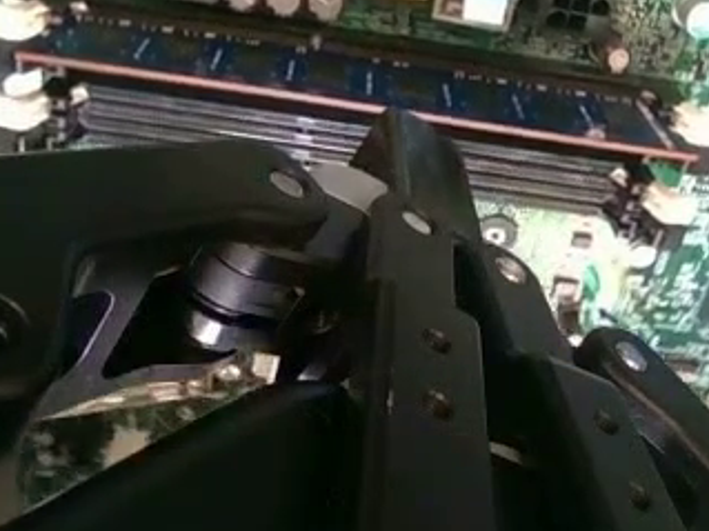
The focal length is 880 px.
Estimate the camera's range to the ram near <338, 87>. 17.2 centimetres
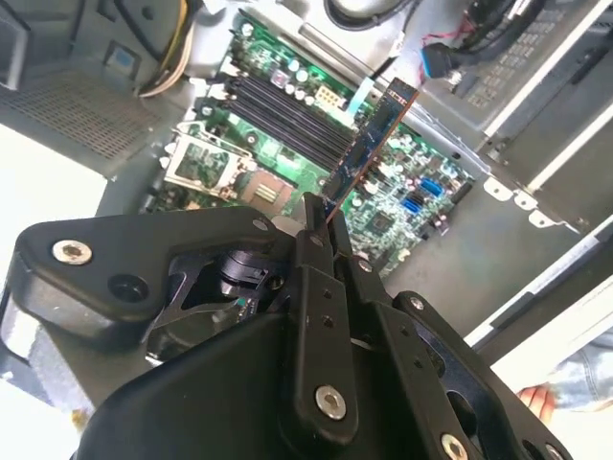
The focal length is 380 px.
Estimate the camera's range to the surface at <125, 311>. 6.5 centimetres
